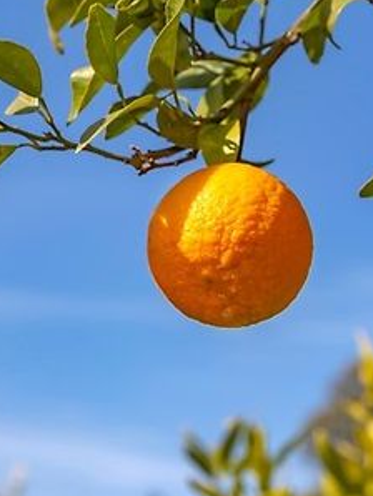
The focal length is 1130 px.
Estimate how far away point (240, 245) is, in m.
0.593
